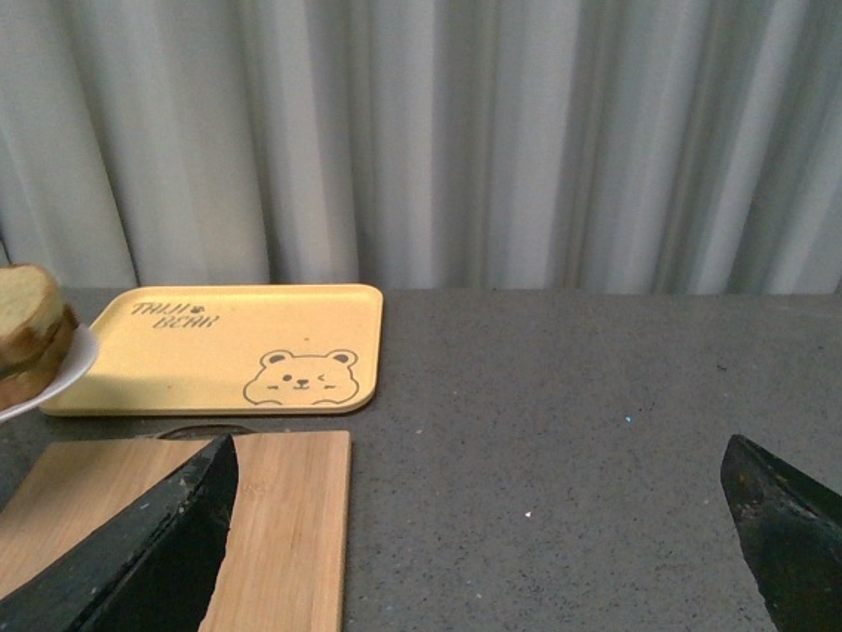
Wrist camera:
(1) How far apart are the jaw tips and the plate at pixel column 83, row 350?
A) 15.4 inches
B) 7.4 inches
Solution: A
